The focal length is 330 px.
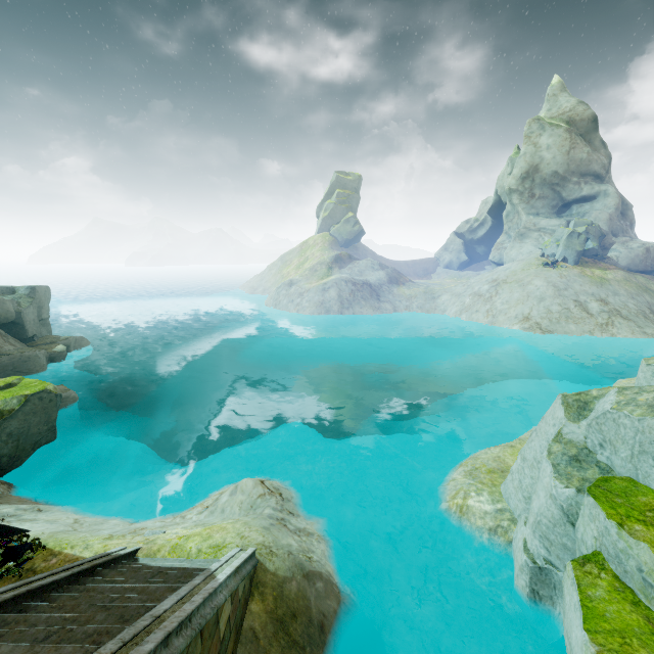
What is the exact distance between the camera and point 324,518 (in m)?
9.99

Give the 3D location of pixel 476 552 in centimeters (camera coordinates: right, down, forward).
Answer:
(413, 622, 902)

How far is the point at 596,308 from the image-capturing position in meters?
33.2

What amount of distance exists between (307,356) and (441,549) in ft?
96.9

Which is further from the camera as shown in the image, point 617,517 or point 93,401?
point 93,401

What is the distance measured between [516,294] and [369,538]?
35.4 m

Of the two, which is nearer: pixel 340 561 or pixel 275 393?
pixel 340 561

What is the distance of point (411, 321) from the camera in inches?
1718

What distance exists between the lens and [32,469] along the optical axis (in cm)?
1361

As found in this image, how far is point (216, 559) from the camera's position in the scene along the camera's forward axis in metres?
6.86

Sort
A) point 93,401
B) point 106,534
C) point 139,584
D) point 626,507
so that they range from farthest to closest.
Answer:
1. point 93,401
2. point 106,534
3. point 626,507
4. point 139,584

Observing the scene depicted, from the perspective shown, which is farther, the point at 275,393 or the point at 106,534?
the point at 275,393

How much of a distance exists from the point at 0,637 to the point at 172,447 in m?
22.4

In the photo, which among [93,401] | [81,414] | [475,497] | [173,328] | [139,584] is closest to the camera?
[139,584]

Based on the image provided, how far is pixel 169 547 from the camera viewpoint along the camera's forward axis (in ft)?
23.9

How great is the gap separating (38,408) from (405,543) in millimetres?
13802

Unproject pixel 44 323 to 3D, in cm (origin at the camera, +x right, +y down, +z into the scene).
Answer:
(-2500, -32, 2894)

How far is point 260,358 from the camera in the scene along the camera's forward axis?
37469 mm

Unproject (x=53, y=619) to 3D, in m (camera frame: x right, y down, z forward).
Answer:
(-3.39, 3.63, 4.05)

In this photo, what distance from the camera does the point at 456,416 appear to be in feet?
64.6

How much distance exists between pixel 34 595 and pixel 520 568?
31.2 ft

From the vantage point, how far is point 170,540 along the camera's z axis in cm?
766

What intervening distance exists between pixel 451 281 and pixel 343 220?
2553 cm
